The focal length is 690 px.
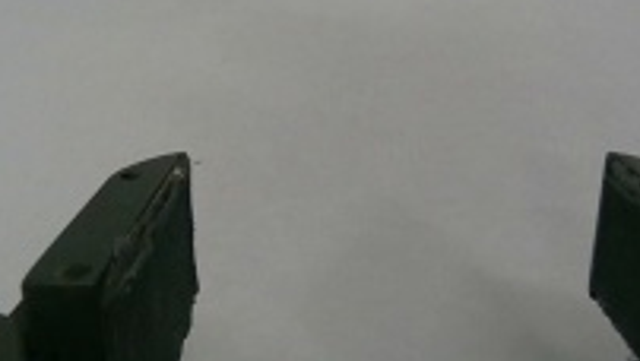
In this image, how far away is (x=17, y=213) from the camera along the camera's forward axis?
150 millimetres

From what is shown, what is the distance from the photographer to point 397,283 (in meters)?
0.132

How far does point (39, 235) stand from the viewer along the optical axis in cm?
14.6

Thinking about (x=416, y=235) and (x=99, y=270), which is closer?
(x=99, y=270)

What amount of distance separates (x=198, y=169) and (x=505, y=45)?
0.243ft

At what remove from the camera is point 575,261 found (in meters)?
0.129

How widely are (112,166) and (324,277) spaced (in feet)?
0.179

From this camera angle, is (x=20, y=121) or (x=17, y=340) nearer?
(x=17, y=340)

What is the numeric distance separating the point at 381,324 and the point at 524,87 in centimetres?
6.1

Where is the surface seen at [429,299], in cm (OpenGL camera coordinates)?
(2.1, -2.2, -12.9)

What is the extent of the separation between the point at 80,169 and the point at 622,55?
12.2cm

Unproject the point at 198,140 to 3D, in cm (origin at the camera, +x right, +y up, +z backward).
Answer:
(-2.7, 0.9, -15.3)

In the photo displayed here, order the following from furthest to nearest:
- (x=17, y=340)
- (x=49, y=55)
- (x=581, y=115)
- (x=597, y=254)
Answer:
(x=49, y=55)
(x=581, y=115)
(x=597, y=254)
(x=17, y=340)

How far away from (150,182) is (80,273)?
2.0 centimetres

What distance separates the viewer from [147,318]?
0.251ft

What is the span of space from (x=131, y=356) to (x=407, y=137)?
0.291 feet

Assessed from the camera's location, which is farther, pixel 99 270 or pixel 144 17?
pixel 144 17

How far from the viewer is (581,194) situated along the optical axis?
13.5 centimetres

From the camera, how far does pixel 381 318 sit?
12.9cm

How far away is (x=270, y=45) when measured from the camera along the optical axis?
0.163m

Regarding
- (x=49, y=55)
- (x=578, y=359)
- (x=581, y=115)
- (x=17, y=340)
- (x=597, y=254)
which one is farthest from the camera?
(x=49, y=55)

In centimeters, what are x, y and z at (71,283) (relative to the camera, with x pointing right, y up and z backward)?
(-2.3, -1.0, -6.6)

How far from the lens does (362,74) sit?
15.6 cm
